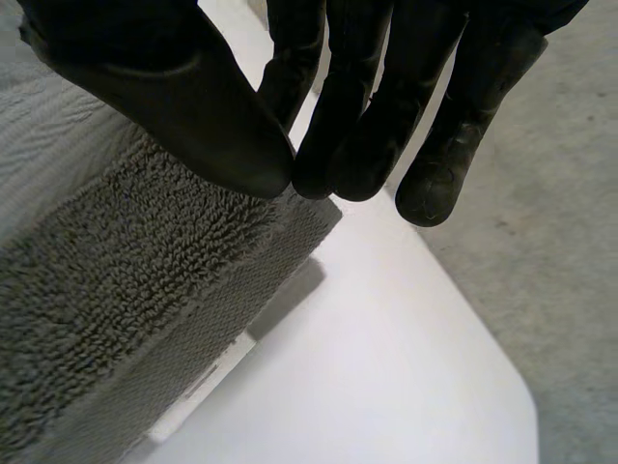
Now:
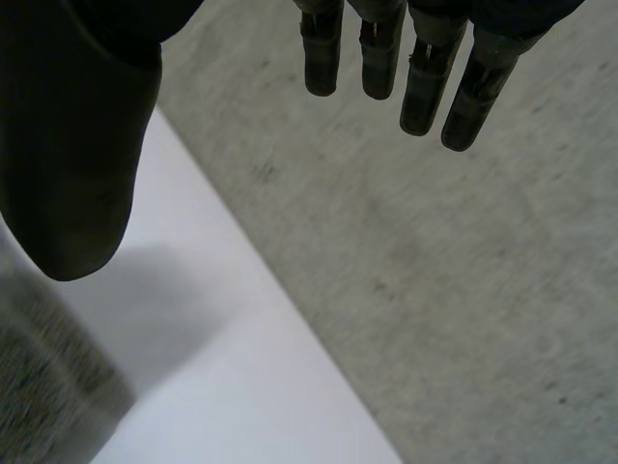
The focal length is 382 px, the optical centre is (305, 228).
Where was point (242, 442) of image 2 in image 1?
[387, 319]
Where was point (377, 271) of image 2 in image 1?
[499, 209]
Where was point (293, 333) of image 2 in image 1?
[422, 261]
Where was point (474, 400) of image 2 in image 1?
[597, 328]
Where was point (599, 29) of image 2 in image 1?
out of view
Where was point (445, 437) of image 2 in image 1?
[565, 359]
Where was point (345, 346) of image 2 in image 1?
[468, 275]
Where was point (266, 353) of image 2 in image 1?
[401, 270]
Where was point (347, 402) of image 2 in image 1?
[469, 320]
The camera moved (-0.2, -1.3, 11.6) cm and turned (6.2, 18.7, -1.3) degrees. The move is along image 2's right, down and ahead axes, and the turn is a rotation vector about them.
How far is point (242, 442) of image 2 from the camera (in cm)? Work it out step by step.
In image 1: (387, 319)
Lens distortion: small
Corrected for the turn = (387, 319) rotated by (-6.2, -18.7, 1.3) degrees = (259, 363)
Shift in y = 363 - 442 = -79 px
Pixels from centre = 363 - 228 = 135 px
Depth = (focal length * move down - pixels from centre * move ahead) / shift = (382 * (-1.3) - 135 * 11.6) / (-79) = (-496.6 - 1566) / (-79) = -2062.6 / (-79) = 26.1 cm
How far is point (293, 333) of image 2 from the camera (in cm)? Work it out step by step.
In image 1: (422, 261)
Lens distortion: small
Corrected for the turn = (422, 261) rotated by (-6.2, -18.7, 1.3) degrees = (293, 302)
Shift in y = 302 - 333 = -31 px
Pixels from centre = 302 - 228 = 74 px
Depth = (focal length * move down - pixels from centre * move ahead) / shift = (382 * (-1.3) - 74 * 11.6) / (-31) = (-496.6 - 858.4) / (-31) = -1355 / (-31) = 43.7 cm
